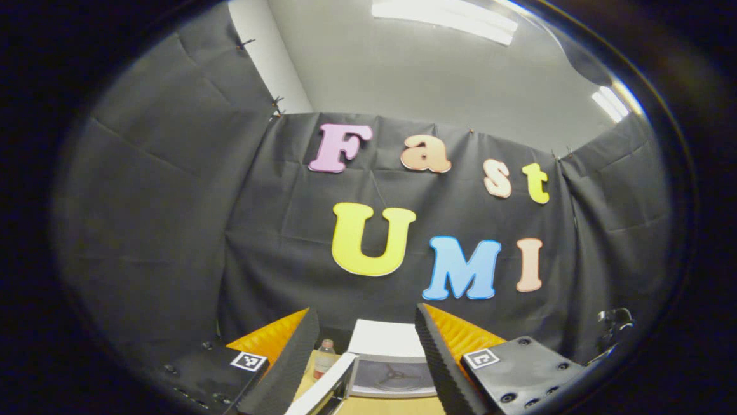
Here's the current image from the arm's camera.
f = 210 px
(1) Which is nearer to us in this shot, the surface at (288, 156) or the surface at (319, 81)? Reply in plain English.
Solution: Weighing the surface at (288, 156) against the surface at (319, 81) for camera distance, the nearer is the surface at (288, 156).
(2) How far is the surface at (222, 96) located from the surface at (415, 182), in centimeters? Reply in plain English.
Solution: The estimated distance from the surface at (415, 182) to the surface at (222, 96) is 107.3 cm.
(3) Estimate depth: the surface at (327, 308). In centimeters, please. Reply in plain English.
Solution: The distance between the lens and the surface at (327, 308) is 71.7 cm.
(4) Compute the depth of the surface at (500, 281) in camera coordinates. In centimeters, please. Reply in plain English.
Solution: Seen from the camera, the surface at (500, 281) lies at a depth of 76.3 cm.
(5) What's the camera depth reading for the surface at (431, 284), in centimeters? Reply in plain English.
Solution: Measured from the camera, the surface at (431, 284) is 78.1 cm away.
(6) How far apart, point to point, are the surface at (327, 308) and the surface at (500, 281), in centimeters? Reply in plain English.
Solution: The surface at (327, 308) and the surface at (500, 281) are 80.7 cm apart.
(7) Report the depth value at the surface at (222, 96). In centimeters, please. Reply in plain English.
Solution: The surface at (222, 96) is at a depth of 63.2 cm.
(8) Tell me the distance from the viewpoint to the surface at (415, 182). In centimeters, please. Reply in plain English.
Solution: Looking through the camera, the surface at (415, 182) is about 94.1 cm away.
